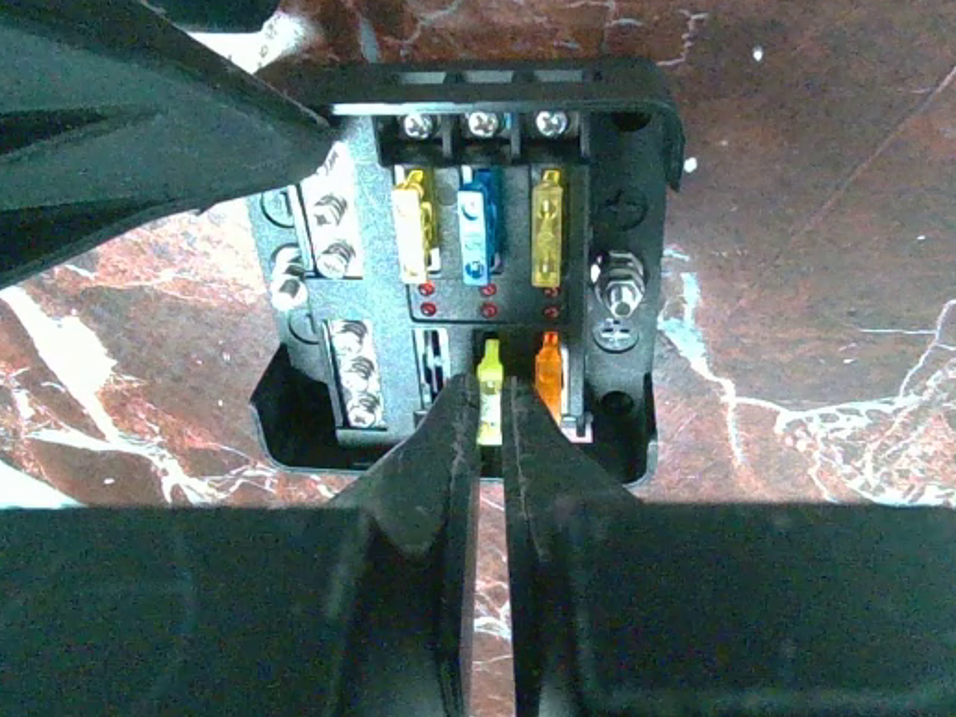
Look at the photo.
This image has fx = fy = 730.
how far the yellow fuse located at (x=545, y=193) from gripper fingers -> 2 in, roughly.
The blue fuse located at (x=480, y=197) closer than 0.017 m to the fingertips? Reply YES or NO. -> NO
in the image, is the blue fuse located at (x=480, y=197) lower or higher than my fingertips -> In the image, the blue fuse located at (x=480, y=197) appears higher than the fingertips.
